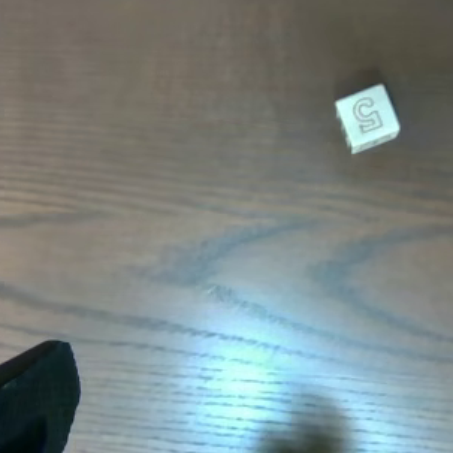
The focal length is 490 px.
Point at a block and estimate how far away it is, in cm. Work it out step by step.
Location: (367, 111)
Endpoints: (357, 92), (377, 144)
Apparent size = sqrt((377 - 357)^2 + (144 - 92)^2) = 56 px
Physical size: about 3.3 cm
Distance = focal length * physical size / apparent size = 490 * 3.3 / 56 = 28.9 cm
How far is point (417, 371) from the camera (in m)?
0.303
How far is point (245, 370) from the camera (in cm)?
31.3
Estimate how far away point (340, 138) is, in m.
0.316
